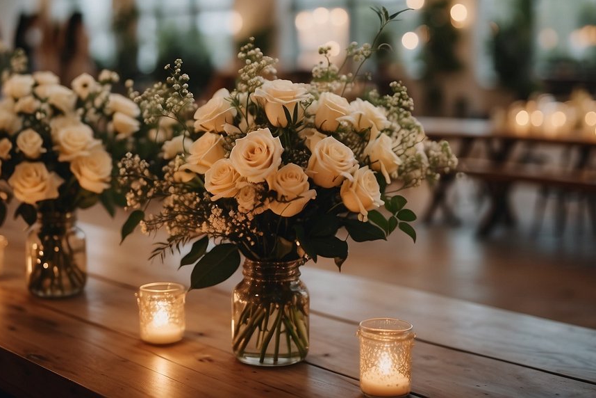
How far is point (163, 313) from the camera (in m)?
1.676
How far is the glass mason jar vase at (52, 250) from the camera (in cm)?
205.1
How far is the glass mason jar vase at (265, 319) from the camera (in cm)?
154.3
